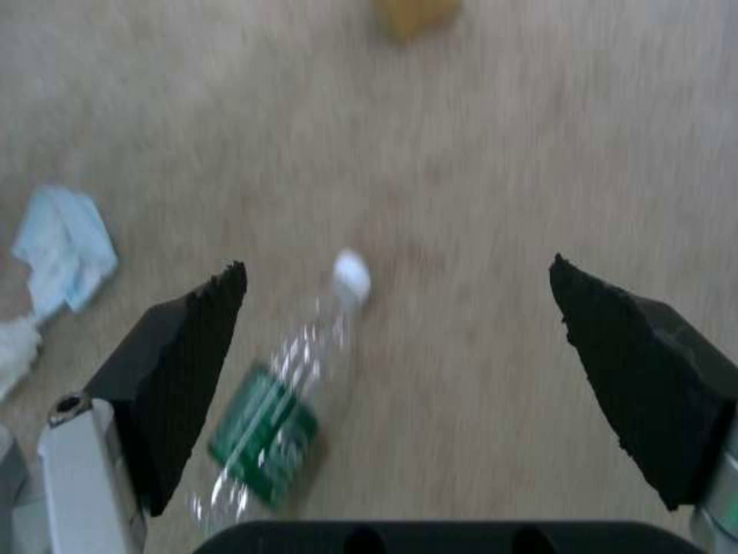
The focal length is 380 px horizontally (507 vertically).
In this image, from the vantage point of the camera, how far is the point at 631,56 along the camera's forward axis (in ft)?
1.147

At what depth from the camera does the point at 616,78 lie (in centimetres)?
34.5

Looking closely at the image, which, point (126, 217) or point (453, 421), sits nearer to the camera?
point (453, 421)

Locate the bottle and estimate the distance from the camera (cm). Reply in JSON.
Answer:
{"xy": [285, 407], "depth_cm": 24.4}

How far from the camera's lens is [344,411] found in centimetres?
28.8

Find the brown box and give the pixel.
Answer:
(415, 11)

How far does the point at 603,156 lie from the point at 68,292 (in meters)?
0.512

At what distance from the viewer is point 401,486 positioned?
26.3 centimetres

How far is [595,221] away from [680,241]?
5.9cm

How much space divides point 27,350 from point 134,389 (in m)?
0.388

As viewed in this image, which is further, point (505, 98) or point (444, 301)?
point (505, 98)

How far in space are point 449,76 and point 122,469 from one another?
0.385 m

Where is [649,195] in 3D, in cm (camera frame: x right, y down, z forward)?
(22.6, -5.2, 30.1)

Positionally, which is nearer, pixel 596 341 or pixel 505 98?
pixel 596 341

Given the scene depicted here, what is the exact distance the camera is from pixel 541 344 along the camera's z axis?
0.278 metres

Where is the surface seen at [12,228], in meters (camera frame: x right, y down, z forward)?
(-0.410, -0.044, 0.427)

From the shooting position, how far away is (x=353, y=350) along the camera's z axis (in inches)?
11.94

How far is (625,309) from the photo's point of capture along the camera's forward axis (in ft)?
0.299

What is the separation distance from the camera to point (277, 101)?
41.8cm
